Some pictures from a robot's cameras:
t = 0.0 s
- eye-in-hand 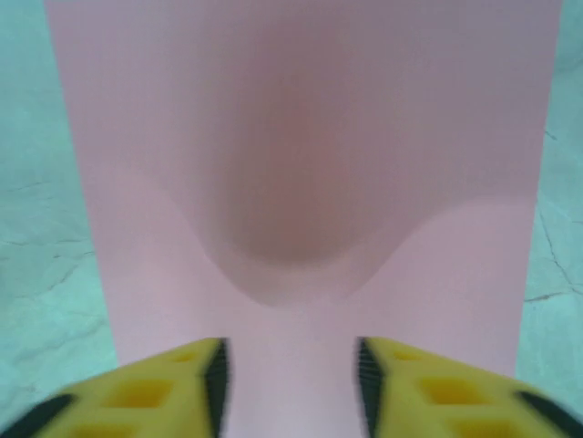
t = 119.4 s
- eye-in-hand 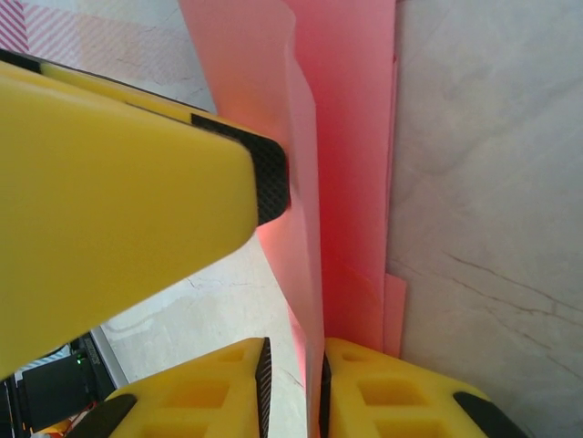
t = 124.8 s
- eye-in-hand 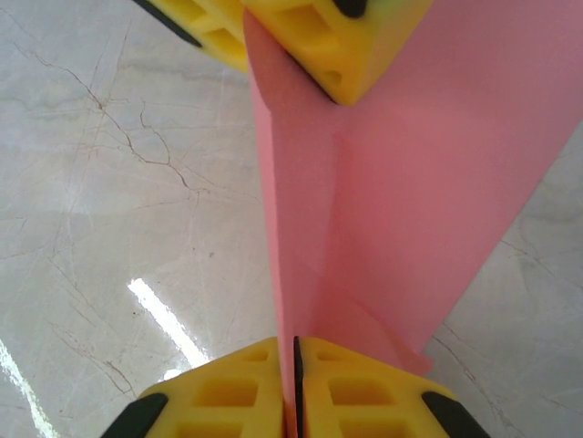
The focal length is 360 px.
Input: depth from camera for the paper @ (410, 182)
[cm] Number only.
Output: 10.7
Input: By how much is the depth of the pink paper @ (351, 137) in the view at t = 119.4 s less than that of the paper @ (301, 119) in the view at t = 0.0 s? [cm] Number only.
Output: 4.1
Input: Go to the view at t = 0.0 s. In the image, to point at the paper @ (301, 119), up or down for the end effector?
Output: up
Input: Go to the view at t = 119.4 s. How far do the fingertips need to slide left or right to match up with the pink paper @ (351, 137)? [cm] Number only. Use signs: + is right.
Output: 1.3
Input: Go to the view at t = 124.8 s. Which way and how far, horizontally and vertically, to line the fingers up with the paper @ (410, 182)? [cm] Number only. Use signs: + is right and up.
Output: 3.5, 3.5
